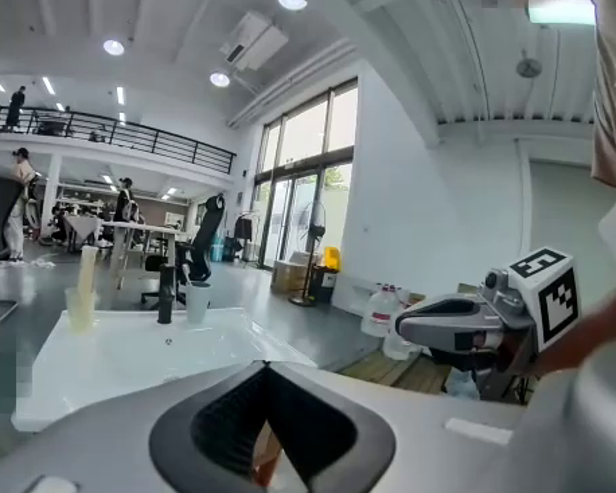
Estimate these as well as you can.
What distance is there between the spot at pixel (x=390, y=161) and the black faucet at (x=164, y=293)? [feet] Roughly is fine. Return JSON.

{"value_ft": 10}

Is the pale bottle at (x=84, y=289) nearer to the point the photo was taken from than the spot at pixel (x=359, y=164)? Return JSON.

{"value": true}

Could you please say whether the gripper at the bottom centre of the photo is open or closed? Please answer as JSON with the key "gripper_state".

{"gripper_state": "open"}

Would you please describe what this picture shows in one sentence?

A wide-angle view from a gripper shows a white sink with a black faucet in a large, bright workshop-like space, with another gripper bearing a black-and-white marker on the right and people, desks and an upper level in the background.

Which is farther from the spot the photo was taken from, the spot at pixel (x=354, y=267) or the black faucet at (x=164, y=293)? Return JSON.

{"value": "spot at pixel (x=354, y=267)"}

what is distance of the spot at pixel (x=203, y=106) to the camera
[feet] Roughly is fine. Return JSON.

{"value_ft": 15}

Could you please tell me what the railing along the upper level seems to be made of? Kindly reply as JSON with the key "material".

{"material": "metal"}

